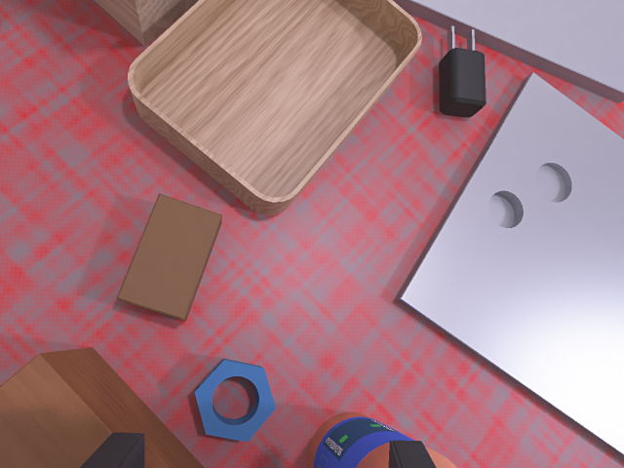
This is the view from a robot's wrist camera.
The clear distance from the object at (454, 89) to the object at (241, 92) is 2.0 cm.
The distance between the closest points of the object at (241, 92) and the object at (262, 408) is 7.5 cm.
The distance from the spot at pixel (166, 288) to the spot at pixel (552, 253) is 20.8 cm.
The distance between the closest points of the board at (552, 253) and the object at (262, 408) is 7.7 cm.
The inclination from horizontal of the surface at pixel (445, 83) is 89 degrees.
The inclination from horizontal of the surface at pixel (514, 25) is 0 degrees.
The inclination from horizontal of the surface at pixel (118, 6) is 90 degrees.
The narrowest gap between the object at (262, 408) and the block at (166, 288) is 2.5 cm.
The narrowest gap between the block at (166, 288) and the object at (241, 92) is 1.6 cm.
